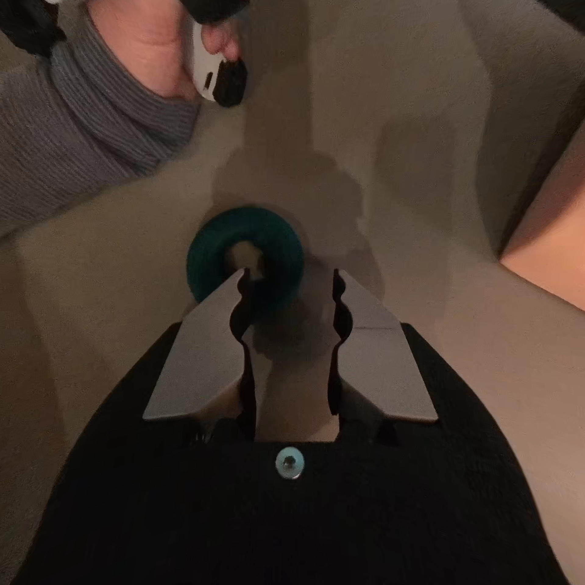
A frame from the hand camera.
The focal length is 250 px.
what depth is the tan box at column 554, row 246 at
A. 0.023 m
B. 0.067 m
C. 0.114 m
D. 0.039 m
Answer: C
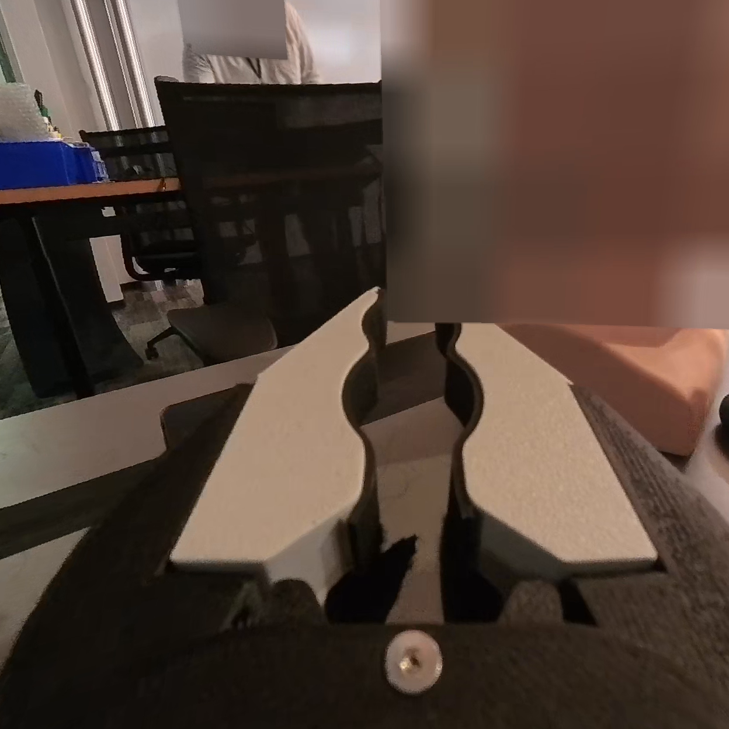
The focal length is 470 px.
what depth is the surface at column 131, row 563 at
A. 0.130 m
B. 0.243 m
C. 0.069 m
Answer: C
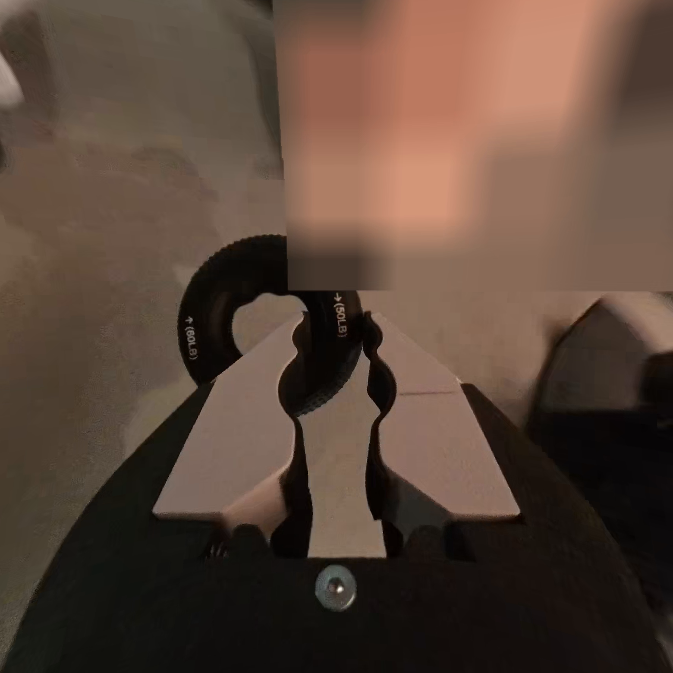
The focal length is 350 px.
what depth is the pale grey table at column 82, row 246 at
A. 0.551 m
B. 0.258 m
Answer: B
